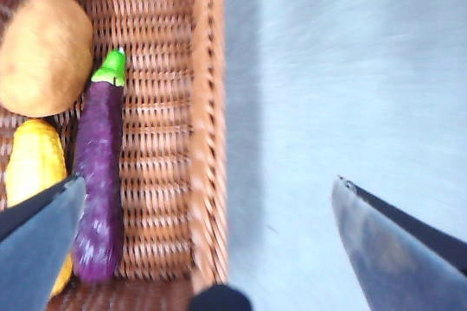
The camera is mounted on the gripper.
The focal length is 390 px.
To line up with the gripper, the corn must be moved to the right in this image.
Horizontal direction the eggplant must be moved in the image to align with the gripper: right.
